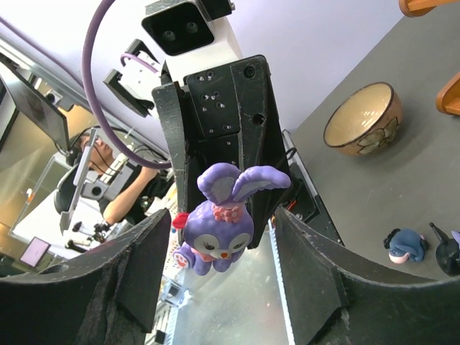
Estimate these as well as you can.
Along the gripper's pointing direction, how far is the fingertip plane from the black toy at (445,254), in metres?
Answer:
Approximately 0.023 metres.
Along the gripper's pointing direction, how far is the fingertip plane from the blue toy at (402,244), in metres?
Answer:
Approximately 0.056 metres.
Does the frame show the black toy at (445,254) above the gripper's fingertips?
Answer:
No.
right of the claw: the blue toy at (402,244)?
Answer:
Yes.
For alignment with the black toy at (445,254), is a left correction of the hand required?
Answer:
No.
